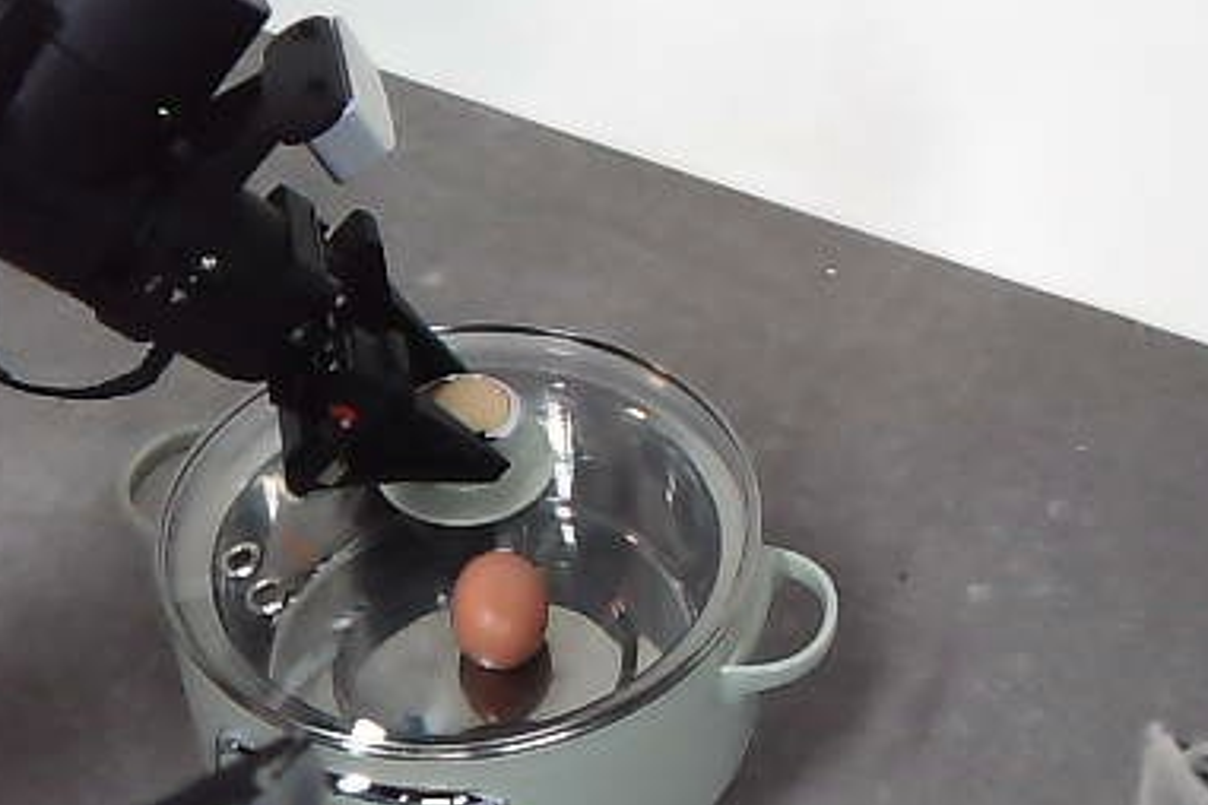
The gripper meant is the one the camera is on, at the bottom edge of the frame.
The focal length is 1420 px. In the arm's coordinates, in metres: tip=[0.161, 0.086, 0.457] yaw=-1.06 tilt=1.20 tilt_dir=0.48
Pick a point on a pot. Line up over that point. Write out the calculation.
Pot: at (496, 793)
Where the gripper would land: below the picture
Error right in the picture ≈ -0.065 m
Error up in the picture ≈ 0.226 m
Picture right, in the arm's axes = (cos(yaw), sin(yaw)) = (cos(-1.06), sin(-1.06)) = (0.489, -0.872)
Picture up, in the arm's axes = (-sin(yaw), cos(yaw)) = (0.872, 0.489)
Move = error right × picture right + error up × picture up = -0.065 × (0.489, -0.872) + 0.226 × (0.872, 0.489) = (0.165, 0.167) m
Goal = tip + move = (0.161, 0.086) + (0.165, 0.167) = (0.326, 0.253) m
Distance to move = √(0.165² + 0.167²) = 0.235 m
Already lined up (within 0.02 m)? 0.235 ≥ 0.02, so no
